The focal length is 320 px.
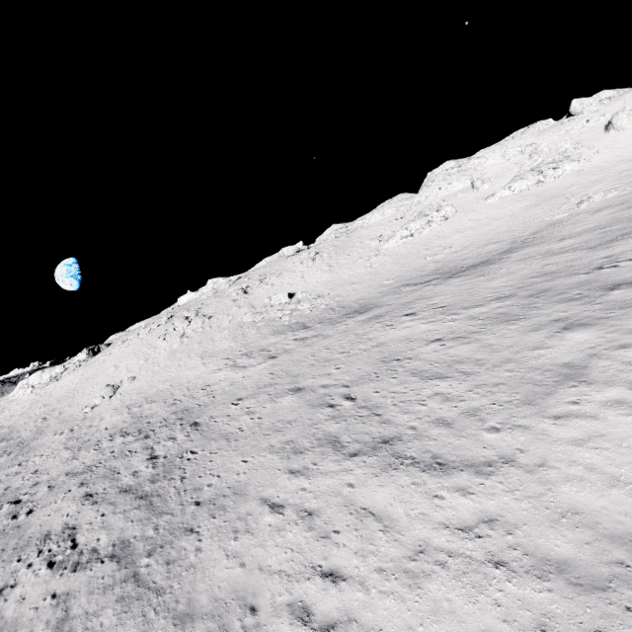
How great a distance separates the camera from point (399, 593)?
7227 millimetres

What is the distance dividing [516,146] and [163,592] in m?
70.8

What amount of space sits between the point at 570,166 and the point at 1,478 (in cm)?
6688

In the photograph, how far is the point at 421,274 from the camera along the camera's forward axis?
34.9 meters

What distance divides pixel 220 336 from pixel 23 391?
112 ft

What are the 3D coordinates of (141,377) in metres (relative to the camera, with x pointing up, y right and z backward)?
(-6.71, -18.94, -34.34)

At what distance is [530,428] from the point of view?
1005 cm

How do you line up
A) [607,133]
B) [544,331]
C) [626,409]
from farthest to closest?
[607,133]
[544,331]
[626,409]

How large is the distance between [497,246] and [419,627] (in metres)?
34.4

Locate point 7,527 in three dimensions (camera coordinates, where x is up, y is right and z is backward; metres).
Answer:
(-10.37, -15.11, -15.48)

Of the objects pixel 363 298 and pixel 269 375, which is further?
pixel 363 298

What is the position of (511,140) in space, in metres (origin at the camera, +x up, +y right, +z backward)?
(32.95, 36.66, -59.41)

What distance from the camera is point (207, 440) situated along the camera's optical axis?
652 inches

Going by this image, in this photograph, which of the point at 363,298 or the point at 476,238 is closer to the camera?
the point at 363,298

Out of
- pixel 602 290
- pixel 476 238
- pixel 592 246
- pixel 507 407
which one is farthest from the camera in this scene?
pixel 476 238

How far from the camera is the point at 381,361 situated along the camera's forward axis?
17.8m

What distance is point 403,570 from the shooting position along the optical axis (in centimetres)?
765

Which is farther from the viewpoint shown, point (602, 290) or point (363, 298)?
point (363, 298)

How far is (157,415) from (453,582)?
72.9 ft

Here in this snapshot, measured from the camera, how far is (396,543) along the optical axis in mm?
8297

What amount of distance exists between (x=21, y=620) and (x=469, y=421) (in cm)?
1581

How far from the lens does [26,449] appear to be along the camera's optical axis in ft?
90.6

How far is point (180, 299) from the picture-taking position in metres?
61.8
